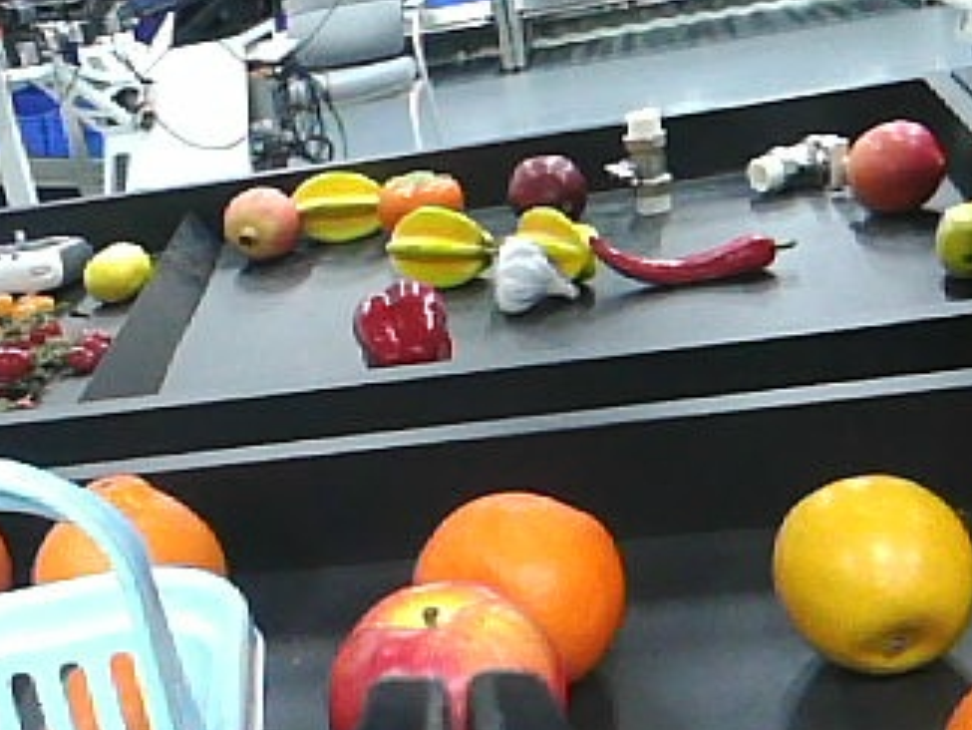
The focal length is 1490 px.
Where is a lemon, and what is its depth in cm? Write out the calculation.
Pixel: (874, 557)
Edge pixels: (876, 477), (876, 671)
Span in the image = 671 − 477 = 194 px
True span ≈ 8.1 cm
Distance from the camera = focal length × true span / span in the image = 1490 × 8.1 / 194 = 62.2 cm
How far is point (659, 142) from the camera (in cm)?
140.9
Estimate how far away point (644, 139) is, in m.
1.407
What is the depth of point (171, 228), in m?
1.628
